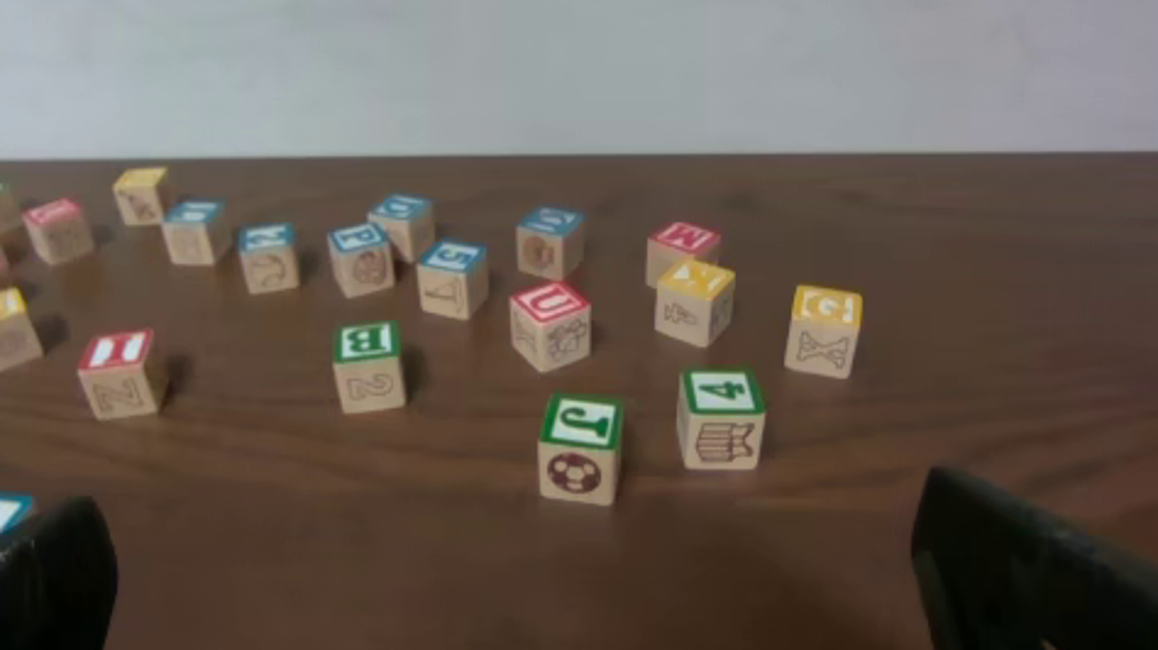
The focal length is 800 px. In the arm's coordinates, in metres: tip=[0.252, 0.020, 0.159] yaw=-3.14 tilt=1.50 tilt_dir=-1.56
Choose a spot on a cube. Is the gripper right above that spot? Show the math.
Cube: pixel (585, 419)
Going straight down, the gripper lands: below the image
Error right in the image ≈ 0.027 m
Error up in the image ≈ 0.184 m
Image right, in the arm's axes = (cos(yaw), sin(yaw)) = (cos(-3.14), sin(-3.14)) = (-1.000, -0.002)
Image up, in the arm's axes = (-sin(yaw), cos(yaw)) = (0.002, -1.000)
Move = error right · image right + error up · image up = 0.027 · (-1.000, -0.002) + 0.184 · (0.002, -1.000) = (-0.027, -0.184) m
Goal = tip + move = (0.252, 0.020) + (-0.027, -0.184) = (0.225, -0.164) m
Distance to move = √((-0.027)² + (-0.184)²) = 0.186 m
Lined up (within 0.02 m)? 0.186 ≥ 0.02, so no
